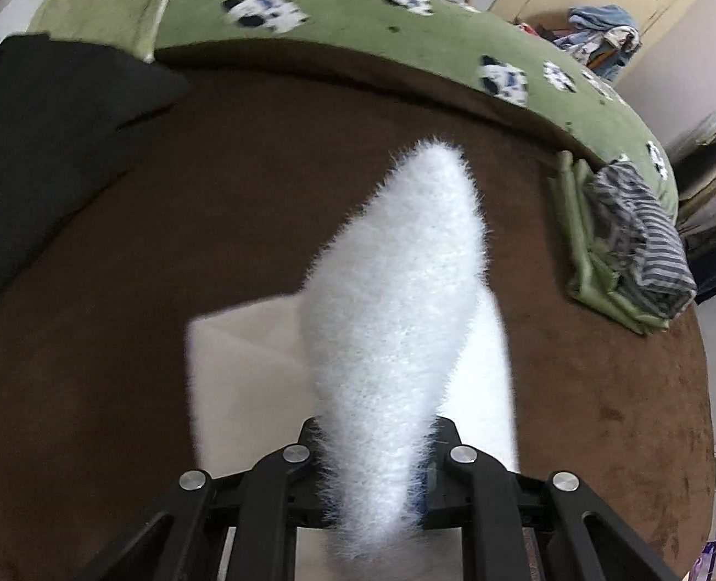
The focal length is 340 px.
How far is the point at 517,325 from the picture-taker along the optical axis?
0.357 metres

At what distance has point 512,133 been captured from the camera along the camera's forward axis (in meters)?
0.515

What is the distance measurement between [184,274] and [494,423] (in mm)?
313

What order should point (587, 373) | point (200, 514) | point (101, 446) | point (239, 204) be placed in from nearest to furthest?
point (200, 514) → point (101, 446) → point (239, 204) → point (587, 373)

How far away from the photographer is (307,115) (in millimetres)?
396

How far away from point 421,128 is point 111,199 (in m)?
0.413

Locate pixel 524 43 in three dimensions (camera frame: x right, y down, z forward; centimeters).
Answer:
(31.8, -49.8, 47.6)

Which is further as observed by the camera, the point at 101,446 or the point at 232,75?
the point at 232,75

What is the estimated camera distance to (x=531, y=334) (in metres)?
0.359

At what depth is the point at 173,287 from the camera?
0.267m

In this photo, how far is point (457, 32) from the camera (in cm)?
41.4

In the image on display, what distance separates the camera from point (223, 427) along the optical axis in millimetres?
219

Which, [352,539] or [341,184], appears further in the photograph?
[341,184]

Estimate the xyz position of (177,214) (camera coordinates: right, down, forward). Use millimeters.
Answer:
(-178, -76, 294)

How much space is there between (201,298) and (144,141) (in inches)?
8.10

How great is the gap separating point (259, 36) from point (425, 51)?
0.238m

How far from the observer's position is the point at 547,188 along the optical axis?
0.495 meters

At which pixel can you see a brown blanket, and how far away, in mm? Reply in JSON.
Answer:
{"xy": [180, 274], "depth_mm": 273}
